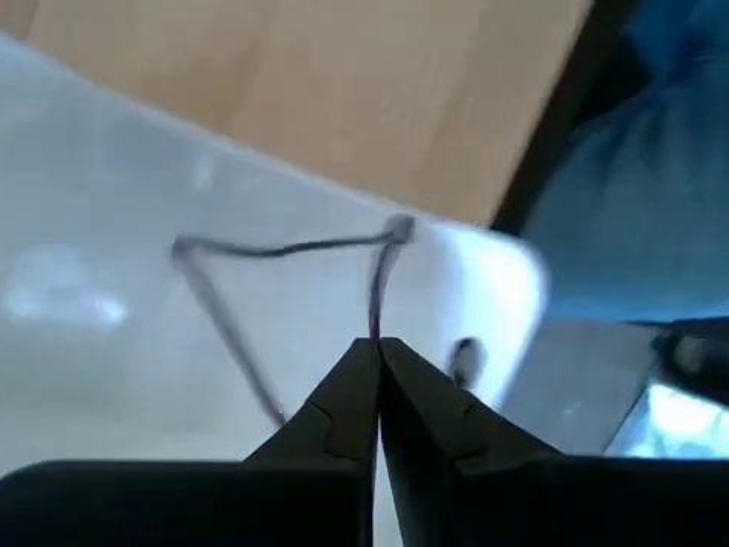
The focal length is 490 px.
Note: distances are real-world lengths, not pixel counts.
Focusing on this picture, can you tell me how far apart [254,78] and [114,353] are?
0.426 feet

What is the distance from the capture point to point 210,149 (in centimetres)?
19.7

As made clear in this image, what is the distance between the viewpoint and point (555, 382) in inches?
51.78

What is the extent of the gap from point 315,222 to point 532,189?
0.119m

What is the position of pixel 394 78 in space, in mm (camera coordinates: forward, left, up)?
(218, -13, 86)

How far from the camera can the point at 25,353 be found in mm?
191

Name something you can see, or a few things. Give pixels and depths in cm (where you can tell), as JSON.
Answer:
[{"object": "near-corner basket", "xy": [28, 198], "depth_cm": 17.7}, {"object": "dark rubber band", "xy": [284, 249]}]

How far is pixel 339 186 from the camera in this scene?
0.731 feet

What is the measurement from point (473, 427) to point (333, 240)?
16.9 cm

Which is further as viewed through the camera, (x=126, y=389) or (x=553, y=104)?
(x=553, y=104)

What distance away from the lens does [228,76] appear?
192mm

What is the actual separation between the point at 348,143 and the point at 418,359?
0.147 meters

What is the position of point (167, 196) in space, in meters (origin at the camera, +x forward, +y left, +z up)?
(0.196, 0.080, 0.031)

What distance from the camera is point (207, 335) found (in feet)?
0.717

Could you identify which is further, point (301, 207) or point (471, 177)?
point (471, 177)

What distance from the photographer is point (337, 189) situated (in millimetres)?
223

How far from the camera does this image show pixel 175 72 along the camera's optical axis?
7.26 inches

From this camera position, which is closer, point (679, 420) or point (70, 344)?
point (70, 344)
